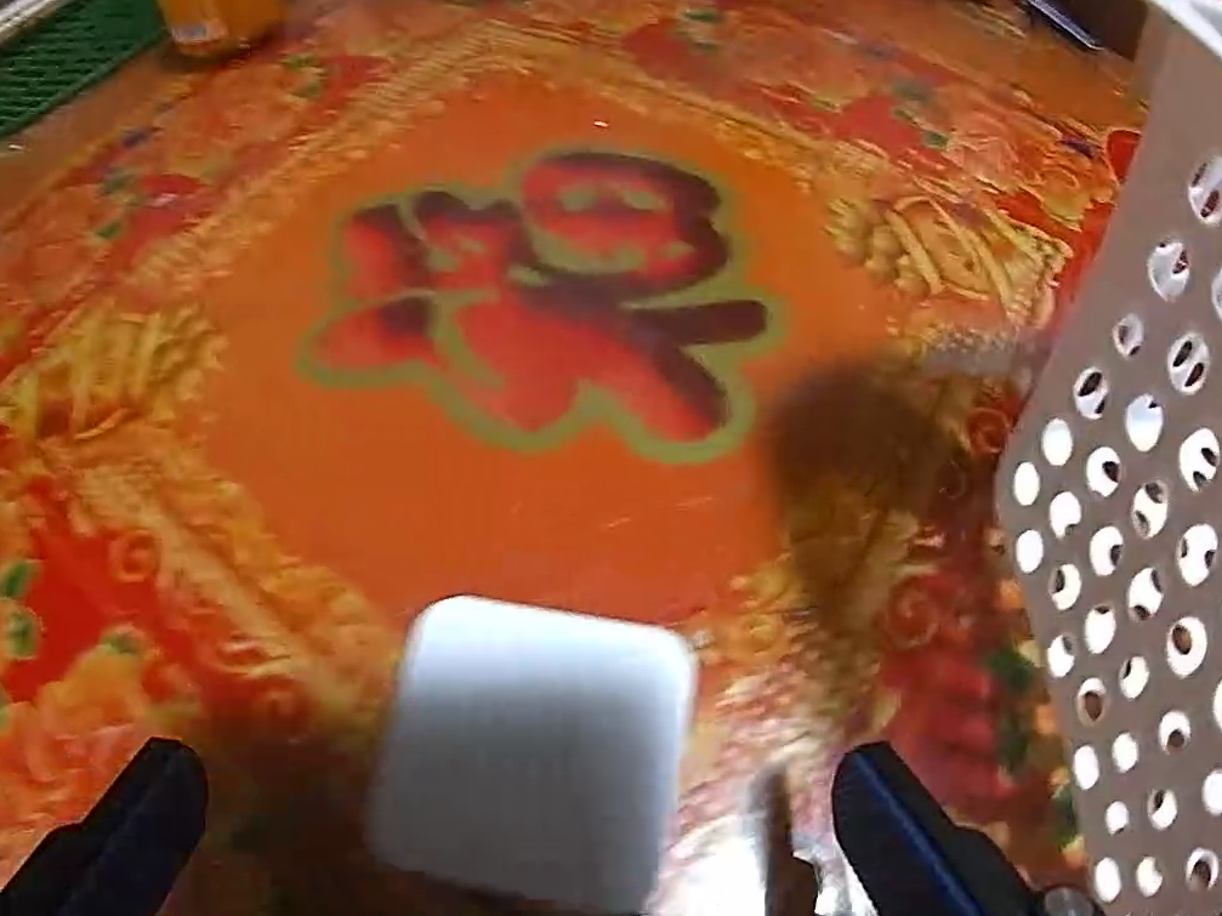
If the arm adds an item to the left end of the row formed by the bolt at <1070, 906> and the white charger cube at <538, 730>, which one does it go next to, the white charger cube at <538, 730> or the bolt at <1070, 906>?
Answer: the white charger cube
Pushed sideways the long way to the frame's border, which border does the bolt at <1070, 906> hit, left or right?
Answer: left
